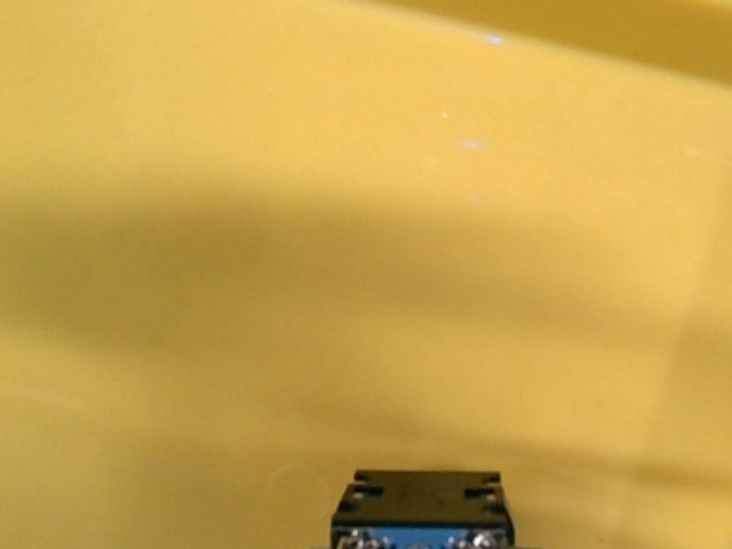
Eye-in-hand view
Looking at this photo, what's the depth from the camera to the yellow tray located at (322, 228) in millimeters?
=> 164 millimetres
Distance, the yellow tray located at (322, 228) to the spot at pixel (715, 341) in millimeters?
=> 91 millimetres
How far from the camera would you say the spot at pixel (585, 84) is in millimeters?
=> 148 millimetres
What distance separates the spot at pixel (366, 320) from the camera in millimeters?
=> 167 millimetres
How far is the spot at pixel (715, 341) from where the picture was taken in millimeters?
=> 154 millimetres
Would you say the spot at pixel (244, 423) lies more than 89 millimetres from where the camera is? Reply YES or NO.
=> YES
